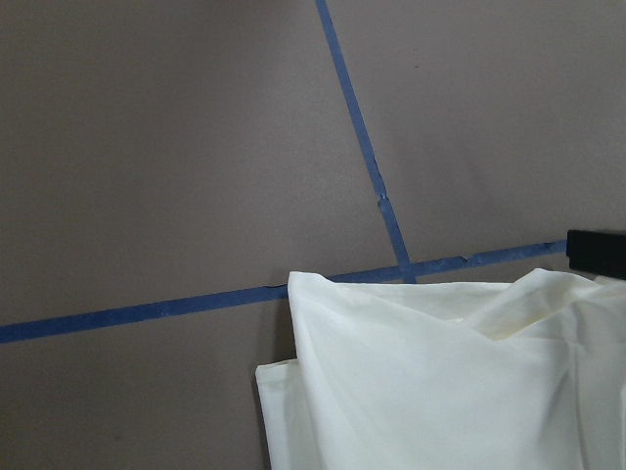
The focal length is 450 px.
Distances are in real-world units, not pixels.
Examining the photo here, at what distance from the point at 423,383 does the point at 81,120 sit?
29.0 centimetres

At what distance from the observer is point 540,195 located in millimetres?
382

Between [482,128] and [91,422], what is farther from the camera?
[482,128]

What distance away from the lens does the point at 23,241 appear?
27.6 cm

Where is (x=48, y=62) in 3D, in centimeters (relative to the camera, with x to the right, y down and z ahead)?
(-19.2, -12.7, 32.8)

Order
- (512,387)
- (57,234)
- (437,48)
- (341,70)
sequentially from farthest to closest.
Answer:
(437,48) → (341,70) → (512,387) → (57,234)

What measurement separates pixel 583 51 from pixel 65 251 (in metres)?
0.521

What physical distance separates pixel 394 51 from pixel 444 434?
12.55 inches

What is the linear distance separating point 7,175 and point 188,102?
0.130 metres

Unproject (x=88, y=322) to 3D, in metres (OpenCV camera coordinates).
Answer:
(-0.131, 0.050, 0.266)

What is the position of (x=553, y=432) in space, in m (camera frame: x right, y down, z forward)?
(0.159, 0.129, 0.300)

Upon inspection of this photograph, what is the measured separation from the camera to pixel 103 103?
325 millimetres

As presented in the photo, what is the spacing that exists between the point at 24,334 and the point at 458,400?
0.264 m

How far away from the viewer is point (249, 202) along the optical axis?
0.319m

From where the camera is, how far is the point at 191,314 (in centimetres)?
28.1

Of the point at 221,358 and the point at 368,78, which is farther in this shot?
the point at 368,78

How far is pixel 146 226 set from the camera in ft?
0.972

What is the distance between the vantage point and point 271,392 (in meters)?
0.271

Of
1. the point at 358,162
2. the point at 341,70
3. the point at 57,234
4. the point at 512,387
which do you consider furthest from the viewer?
the point at 341,70

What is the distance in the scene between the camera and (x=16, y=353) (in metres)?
0.251

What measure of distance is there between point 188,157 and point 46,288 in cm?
12.4

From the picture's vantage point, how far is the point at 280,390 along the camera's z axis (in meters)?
0.272

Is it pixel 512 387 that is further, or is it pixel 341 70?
pixel 341 70
